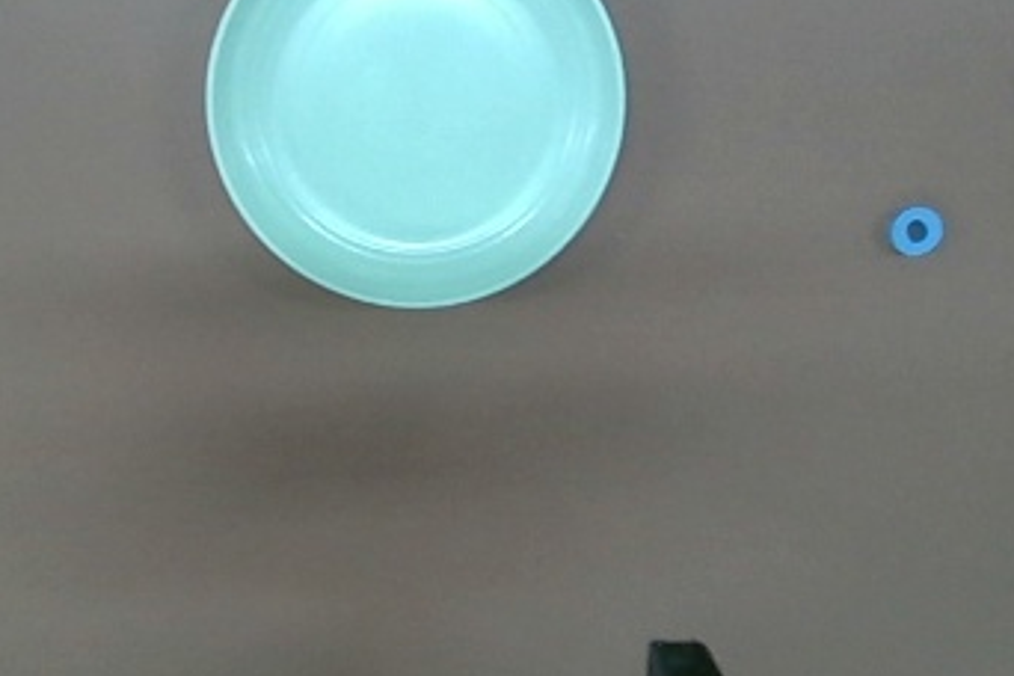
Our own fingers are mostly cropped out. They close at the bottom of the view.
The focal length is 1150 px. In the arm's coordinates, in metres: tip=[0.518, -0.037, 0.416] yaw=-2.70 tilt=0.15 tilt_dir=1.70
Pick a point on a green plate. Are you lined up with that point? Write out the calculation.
Green plate: at (416, 102)
Spot straight below the gripper: (400, 166)
Gap right in the picture ≈ 0.008 m
Gap up in the picture ≈ 0.031 m
Picture right, in the arm's axes = (cos(yaw), sin(yaw)) = (cos(-2.70), sin(-2.70)) = (-0.904, -0.427)
Picture up, in the arm's axes = (-sin(yaw), cos(yaw)) = (0.427, -0.904)
Move = gap right × picture right + gap up × picture up = 0.008 × (-0.904, -0.427) + 0.031 × (0.427, -0.904) = (0.006, -0.031) m
Goal = tip + move = (0.518, -0.037) + (0.006, -0.031) = (0.524, -0.068) m
Length of the move = √(0.006² + (-0.031)²) = 0.032 m
Lined up (within 0.02 m)? 0.032 ≥ 0.02, so no
